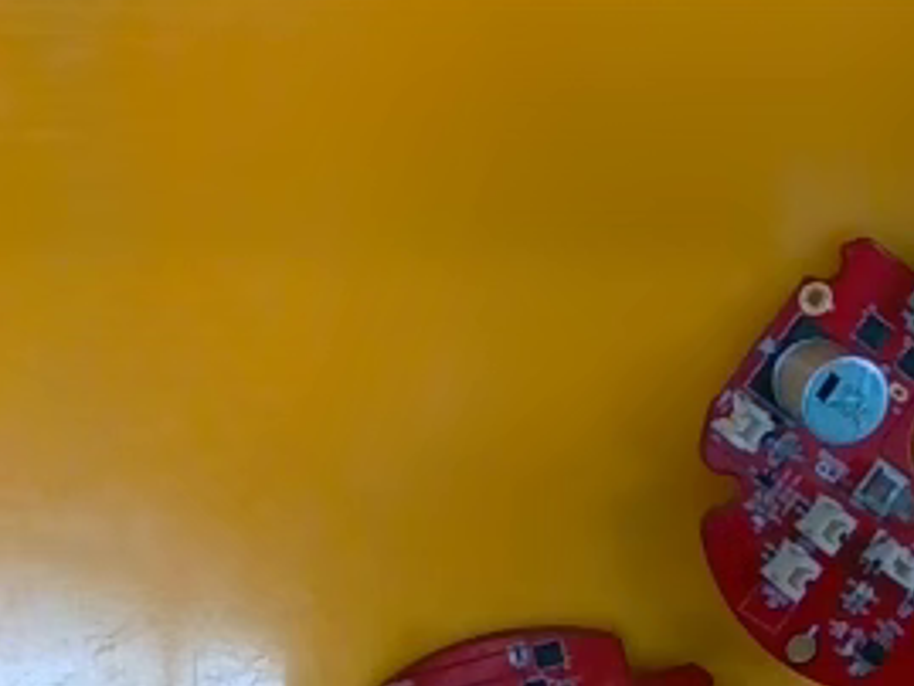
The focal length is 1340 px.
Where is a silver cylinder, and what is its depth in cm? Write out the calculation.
Pixel: (837, 399)
Edge pixels: (785, 350), (876, 427)
Apparent size = √((876 − 785)² + (427 − 350)²) = 119 px
Real size ≈ 2.0 cm
Depth = focal length × real size / apparent size = 1340 × 2.0 / 119 = 22.5 cm
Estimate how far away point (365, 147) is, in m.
0.239
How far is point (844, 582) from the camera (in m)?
0.254
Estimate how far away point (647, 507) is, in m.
0.263
